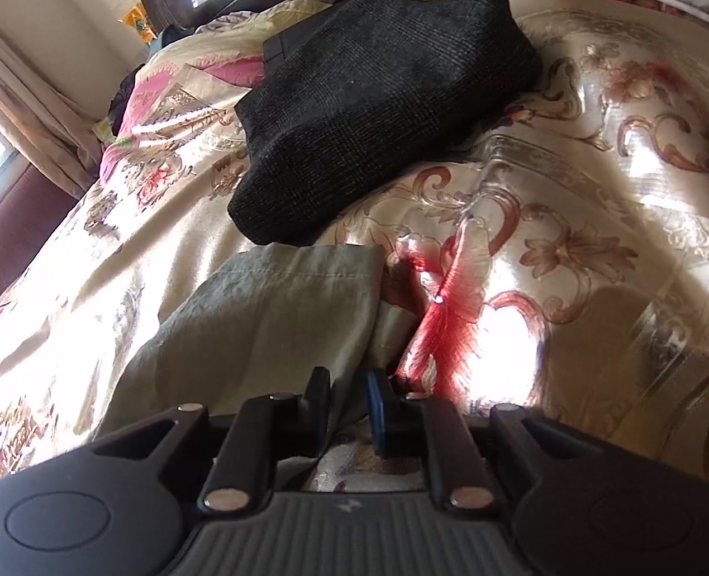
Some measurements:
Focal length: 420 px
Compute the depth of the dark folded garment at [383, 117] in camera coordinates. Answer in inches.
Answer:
It's 8.5 inches away.
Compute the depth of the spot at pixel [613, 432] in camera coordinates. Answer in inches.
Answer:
It's 4.0 inches away.
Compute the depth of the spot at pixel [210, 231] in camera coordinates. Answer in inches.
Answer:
It's 13.4 inches away.
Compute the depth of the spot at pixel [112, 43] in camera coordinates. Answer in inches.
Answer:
It's 70.2 inches away.
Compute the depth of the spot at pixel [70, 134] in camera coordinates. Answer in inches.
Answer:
It's 66.6 inches away.
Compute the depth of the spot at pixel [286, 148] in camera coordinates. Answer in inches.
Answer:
It's 9.3 inches away.
